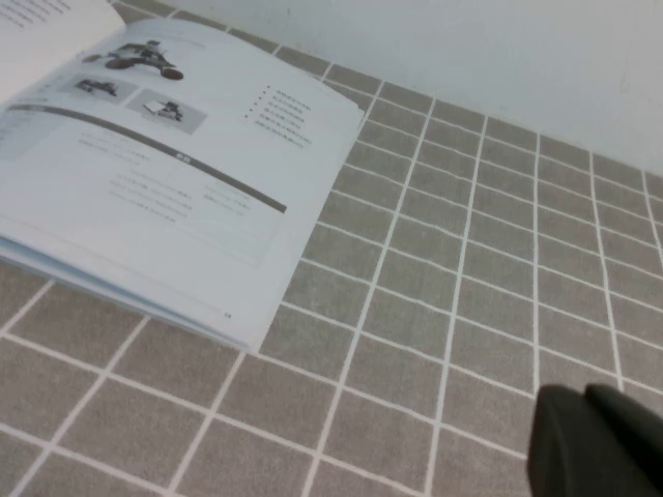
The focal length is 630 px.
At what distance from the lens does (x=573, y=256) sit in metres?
0.44

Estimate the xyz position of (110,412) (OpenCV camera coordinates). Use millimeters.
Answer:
(-90, 62, 259)

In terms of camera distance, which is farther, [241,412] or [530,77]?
[530,77]

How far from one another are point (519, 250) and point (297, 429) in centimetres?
22.6

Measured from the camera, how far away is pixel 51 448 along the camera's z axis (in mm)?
242

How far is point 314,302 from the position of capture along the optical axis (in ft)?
1.11

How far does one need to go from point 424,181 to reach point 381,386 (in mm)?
205

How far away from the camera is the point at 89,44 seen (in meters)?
0.47

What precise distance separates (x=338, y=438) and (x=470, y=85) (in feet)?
1.30

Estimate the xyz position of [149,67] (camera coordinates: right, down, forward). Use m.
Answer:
(-0.129, -0.140, 0.456)

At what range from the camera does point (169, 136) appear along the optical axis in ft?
1.32

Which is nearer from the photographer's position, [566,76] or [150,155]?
[150,155]

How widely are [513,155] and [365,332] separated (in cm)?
27.6

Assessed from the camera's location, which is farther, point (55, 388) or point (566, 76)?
point (566, 76)

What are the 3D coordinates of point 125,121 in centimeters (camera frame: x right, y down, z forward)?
(-12.8, -8.8, 39.8)

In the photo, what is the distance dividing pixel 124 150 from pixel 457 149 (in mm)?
269

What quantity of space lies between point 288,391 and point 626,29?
42.5 centimetres

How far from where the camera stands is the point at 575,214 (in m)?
0.48

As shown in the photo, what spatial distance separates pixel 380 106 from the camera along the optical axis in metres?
0.54

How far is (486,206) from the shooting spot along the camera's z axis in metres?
0.46

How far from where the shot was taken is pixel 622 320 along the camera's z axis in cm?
39.8

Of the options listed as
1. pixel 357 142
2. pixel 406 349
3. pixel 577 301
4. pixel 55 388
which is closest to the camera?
pixel 55 388

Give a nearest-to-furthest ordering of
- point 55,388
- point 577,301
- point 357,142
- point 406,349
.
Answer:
point 55,388 → point 406,349 → point 577,301 → point 357,142
